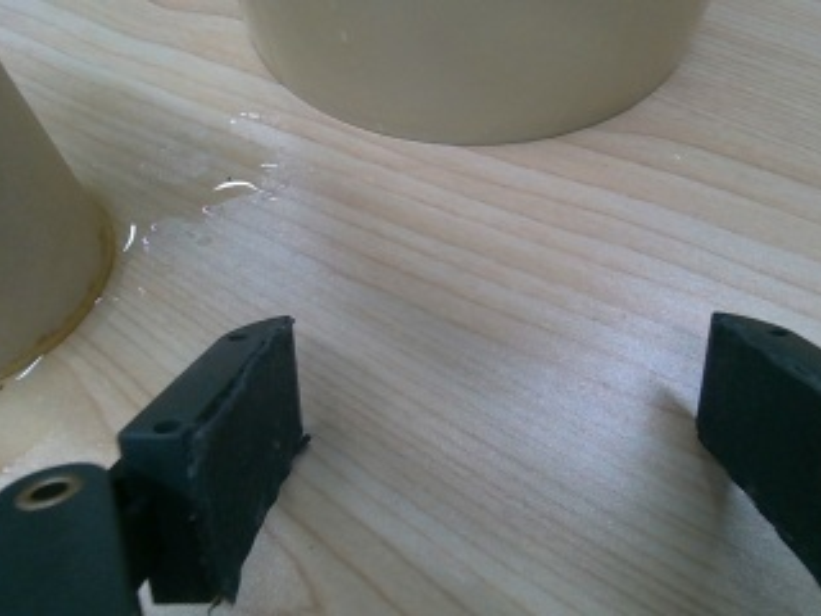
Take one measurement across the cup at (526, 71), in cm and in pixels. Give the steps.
Real span ≈ 10.4 cm
Edges: (273, 71), (670, 71)
Apparent span = 670 − 273 = 397 px
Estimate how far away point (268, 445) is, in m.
0.078
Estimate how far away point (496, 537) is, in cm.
9.5
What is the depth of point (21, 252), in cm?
9.8
